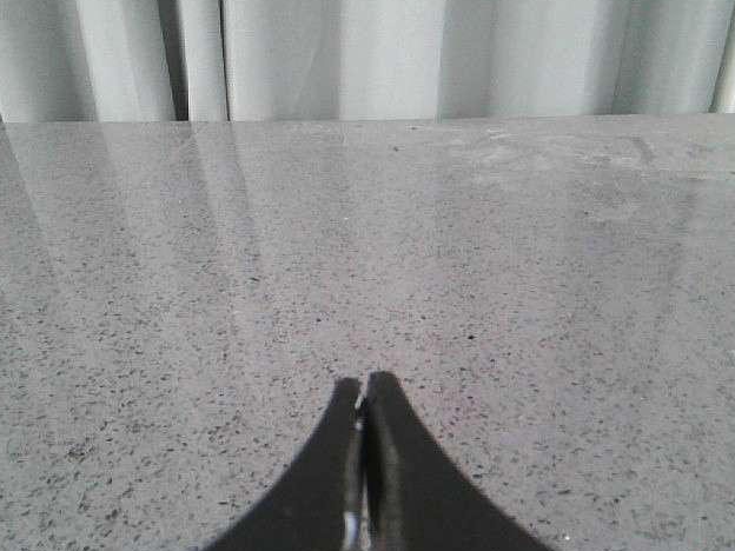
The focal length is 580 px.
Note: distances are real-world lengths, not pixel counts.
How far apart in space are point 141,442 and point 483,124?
0.50m

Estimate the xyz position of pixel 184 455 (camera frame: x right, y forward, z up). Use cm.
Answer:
(-6.6, 21.3, -6.5)

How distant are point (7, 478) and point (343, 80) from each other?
52.6 cm

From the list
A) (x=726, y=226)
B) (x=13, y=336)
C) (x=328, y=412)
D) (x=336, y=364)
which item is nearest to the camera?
(x=328, y=412)

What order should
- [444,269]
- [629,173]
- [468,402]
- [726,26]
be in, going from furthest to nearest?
[726,26]
[629,173]
[444,269]
[468,402]

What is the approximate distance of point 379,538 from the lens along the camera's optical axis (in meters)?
0.09

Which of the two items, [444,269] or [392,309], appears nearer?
[392,309]

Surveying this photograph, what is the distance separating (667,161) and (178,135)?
18.00 inches

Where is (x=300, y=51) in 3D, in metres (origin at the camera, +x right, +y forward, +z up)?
(-0.071, 0.616, 0.240)

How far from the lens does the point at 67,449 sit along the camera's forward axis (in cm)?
21.7

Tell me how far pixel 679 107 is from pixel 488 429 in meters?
0.57

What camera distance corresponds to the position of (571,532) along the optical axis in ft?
0.60

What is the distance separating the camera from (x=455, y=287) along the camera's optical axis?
1.031ft

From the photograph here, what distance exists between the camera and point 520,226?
38.4 cm

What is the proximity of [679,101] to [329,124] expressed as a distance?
383 mm

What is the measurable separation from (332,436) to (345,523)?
0.84 inches

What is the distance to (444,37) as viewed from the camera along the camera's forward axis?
23.62 inches

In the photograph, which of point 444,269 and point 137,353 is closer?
point 137,353

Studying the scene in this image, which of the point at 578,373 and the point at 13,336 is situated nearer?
the point at 578,373

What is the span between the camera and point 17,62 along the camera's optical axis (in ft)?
2.05

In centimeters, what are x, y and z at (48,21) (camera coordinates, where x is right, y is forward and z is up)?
(-34.7, 62.7, 27.6)

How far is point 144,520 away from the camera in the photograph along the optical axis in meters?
0.19

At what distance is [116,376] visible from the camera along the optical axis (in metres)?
0.25
